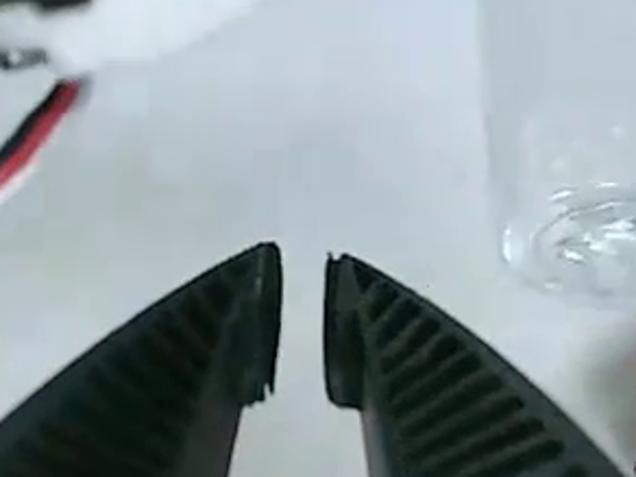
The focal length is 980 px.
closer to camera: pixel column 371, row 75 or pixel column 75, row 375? pixel column 75, row 375
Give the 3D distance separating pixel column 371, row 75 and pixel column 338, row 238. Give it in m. 0.105 m
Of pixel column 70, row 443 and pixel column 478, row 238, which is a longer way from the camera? pixel column 478, row 238
